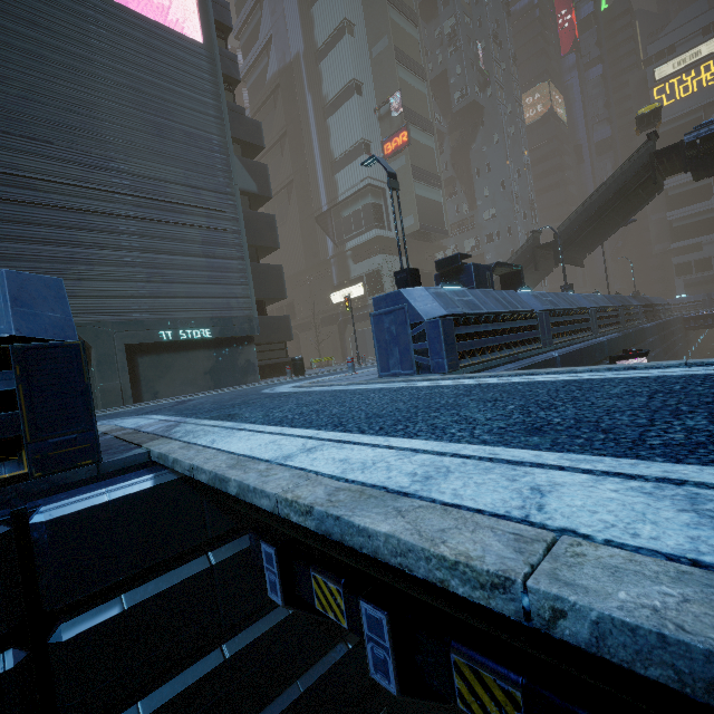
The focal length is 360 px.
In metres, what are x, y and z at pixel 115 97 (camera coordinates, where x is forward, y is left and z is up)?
(13.30, 9.00, 9.67)

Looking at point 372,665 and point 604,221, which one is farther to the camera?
point 604,221

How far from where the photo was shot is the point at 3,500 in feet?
9.56

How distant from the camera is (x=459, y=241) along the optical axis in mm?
51188

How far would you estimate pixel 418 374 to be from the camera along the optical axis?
8133 millimetres

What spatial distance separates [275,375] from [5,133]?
13.6 metres

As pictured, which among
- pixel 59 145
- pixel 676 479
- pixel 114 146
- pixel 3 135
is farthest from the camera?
pixel 114 146

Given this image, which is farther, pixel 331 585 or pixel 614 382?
pixel 614 382

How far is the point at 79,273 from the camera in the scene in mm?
12070

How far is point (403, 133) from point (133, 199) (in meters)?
30.2

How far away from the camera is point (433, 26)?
50.4 m

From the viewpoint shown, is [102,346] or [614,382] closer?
[614,382]

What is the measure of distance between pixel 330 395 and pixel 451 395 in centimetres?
263

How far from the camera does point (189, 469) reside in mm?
2805

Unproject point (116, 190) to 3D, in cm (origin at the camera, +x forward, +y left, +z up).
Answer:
(1305, 879, 610)

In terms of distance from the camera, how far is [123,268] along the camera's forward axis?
13.0m

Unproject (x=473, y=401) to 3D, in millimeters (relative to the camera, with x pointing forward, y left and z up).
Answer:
(3773, -1232, -466)

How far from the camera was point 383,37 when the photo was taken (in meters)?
35.9

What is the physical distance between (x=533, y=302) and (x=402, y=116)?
1260 inches

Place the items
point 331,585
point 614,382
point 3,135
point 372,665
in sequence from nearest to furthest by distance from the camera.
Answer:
1. point 372,665
2. point 331,585
3. point 614,382
4. point 3,135

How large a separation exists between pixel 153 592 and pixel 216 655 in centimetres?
102

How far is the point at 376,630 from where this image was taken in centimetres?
225

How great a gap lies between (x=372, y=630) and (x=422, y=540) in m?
1.58
